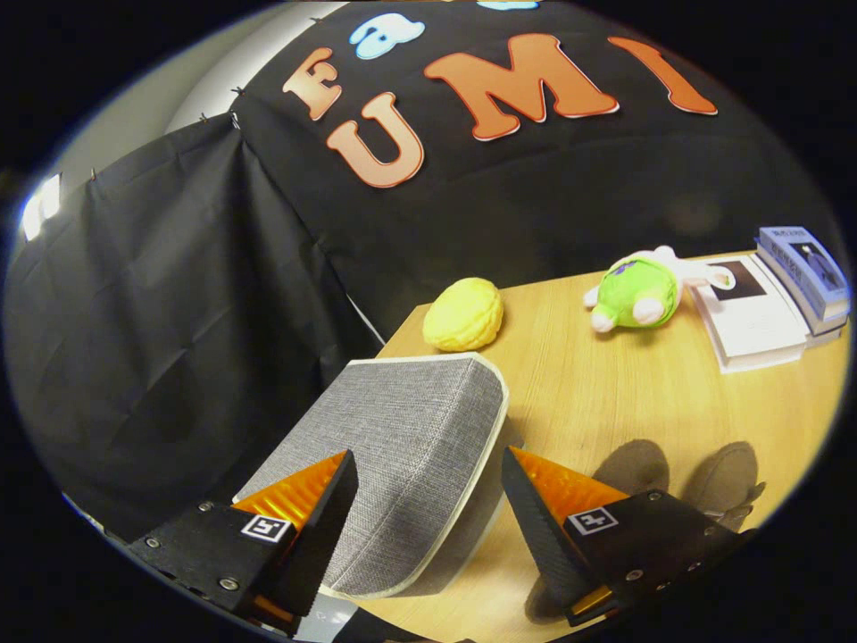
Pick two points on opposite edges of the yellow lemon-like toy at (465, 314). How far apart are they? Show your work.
Physical span: about 14.9 cm
Edges: (425, 314), (503, 314)
Span in the image = 503 - 425 = 78 px
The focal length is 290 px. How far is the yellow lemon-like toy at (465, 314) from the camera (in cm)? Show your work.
Depth = focal length * physical span / span in the image = 290 * 14.9 / 78 = 55.4 cm
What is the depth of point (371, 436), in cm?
23.2
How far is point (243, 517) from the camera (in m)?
0.062
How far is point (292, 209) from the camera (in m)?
0.921
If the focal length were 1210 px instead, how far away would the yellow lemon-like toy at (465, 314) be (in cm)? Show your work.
Depth = focal length * physical span / span in the image = 1210 * 14.9 / 78 = 231.1 cm
